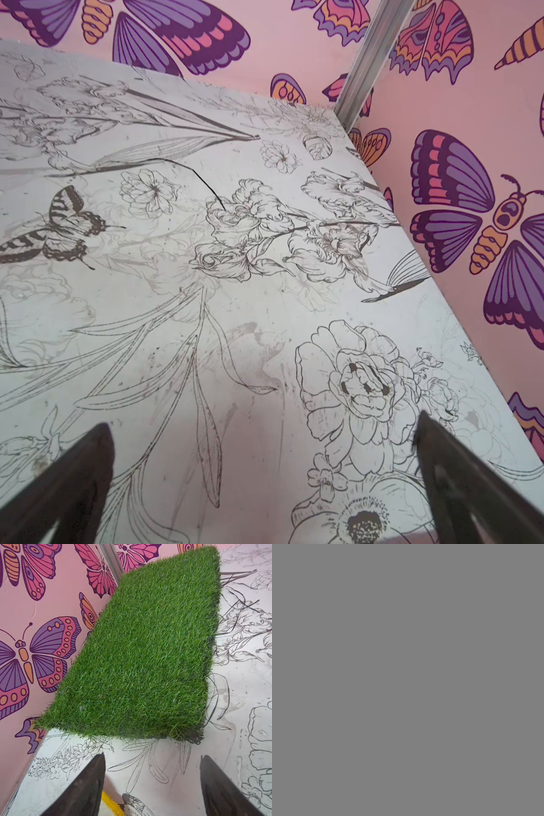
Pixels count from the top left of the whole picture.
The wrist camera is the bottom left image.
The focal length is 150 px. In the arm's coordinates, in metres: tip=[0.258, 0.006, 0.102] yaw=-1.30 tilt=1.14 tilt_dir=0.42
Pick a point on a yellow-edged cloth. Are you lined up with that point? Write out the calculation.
Yellow-edged cloth: pixel (110, 801)
Where the gripper would land if lowered vertically: (179, 779)
Gap right in the picture ≈ -0.079 m
Gap up in the picture ≈ -0.019 m
Picture right, in the arm's axes = (cos(yaw), sin(yaw)) = (cos(-1.30), sin(-1.30)) = (0.267, -0.964)
Picture up, in the arm's axes = (-sin(yaw), cos(yaw)) = (0.964, 0.267)
Move = gap right * picture right + gap up * picture up = -0.079 * (0.267, -0.964) + (-0.019) * (0.964, 0.267) = (-0.039, 0.071) m
Goal = tip + move = (0.258, 0.006) + (-0.039, 0.071) = (0.219, 0.077) m
Distance to move = sqrt((-0.039)^2 + 0.071^2) = 0.081 m
Lined up (within 0.02 m)? 0.081 >= 0.02, so no
